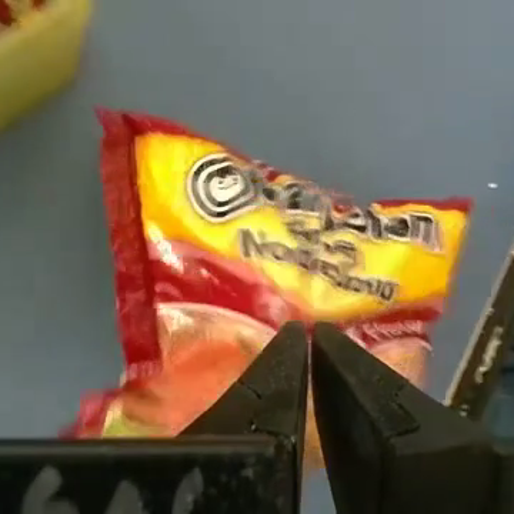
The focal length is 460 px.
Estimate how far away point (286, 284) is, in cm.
13.6
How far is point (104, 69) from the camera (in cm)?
16.1
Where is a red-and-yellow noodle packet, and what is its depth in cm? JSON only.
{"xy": [252, 252], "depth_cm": 13.5}
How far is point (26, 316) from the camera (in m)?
0.162
